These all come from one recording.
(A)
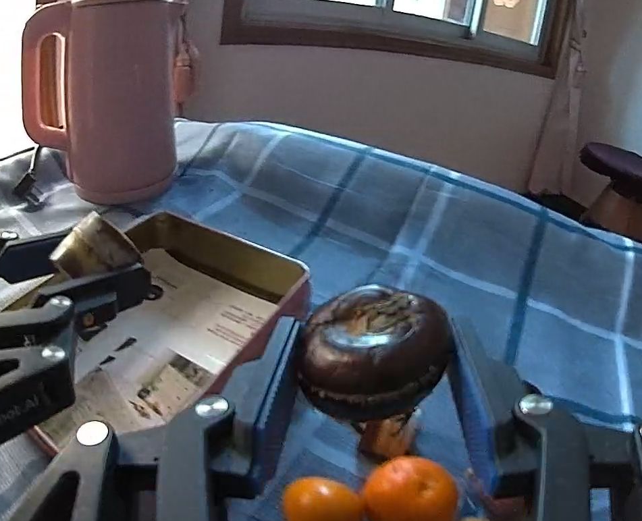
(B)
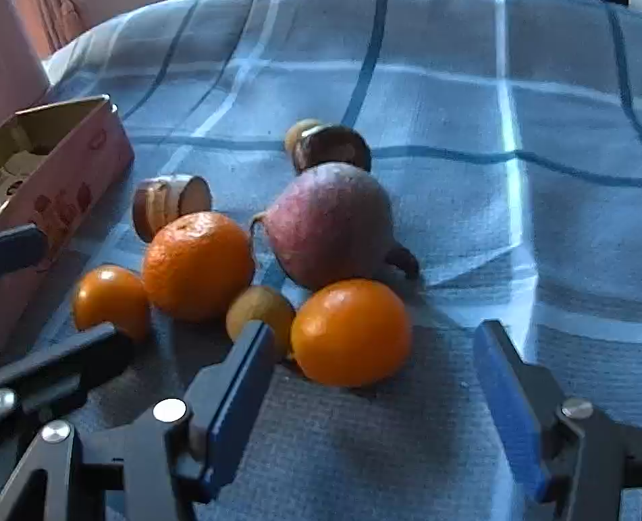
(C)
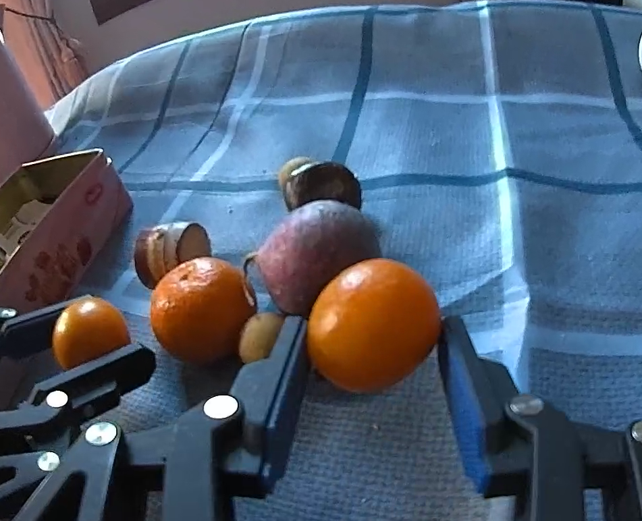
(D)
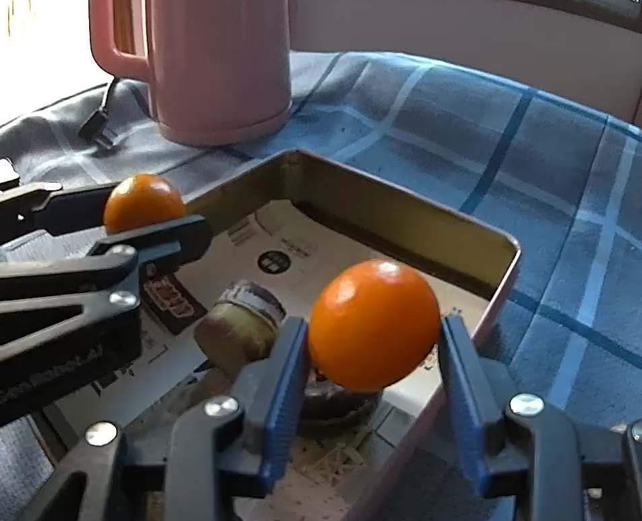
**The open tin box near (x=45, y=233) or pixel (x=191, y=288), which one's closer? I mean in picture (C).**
pixel (x=191, y=288)

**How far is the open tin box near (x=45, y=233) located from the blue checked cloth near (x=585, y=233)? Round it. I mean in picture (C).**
~30 centimetres

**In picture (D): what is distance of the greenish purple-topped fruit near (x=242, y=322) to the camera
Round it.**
~16 centimetres

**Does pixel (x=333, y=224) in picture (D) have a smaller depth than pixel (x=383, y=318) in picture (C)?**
no

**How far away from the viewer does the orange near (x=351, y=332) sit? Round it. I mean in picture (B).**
~12 centimetres

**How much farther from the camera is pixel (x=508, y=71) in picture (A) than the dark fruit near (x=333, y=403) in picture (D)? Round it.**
160 centimetres

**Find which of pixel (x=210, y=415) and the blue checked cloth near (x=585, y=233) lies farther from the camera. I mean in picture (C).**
the blue checked cloth near (x=585, y=233)

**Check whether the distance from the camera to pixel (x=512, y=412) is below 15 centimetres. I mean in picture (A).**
yes

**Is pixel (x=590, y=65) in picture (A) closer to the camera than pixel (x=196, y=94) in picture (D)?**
no

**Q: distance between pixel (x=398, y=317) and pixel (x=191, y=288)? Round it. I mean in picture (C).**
~9 centimetres

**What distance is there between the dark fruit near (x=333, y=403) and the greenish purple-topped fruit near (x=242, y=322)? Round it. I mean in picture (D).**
~5 centimetres

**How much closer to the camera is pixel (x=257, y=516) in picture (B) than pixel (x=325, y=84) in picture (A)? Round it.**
120 centimetres

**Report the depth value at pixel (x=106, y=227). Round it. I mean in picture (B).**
~22 centimetres

